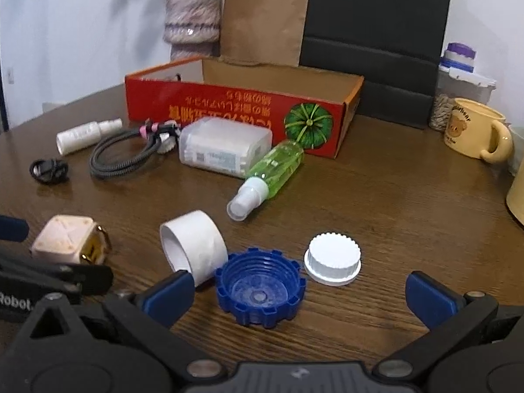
> Were the two exactly the same model, which would appear bigger in this gripper's view, the blue cap at <260, 286> or the small white bottle at <83, 136>?
the blue cap
> In standard image coordinates, is the x value of the small white bottle at <83, 136> less than half the image width?
yes
> Does nudging the small white bottle at <83, 136> on its right side, as the camera sees it, move it farther or closer, relative to the blue cap at <260, 286>?
farther
> Which of the small white bottle at <83, 136> or the white cap at <333, 256> survives longer if the picture is cropped downward from its top?
the white cap
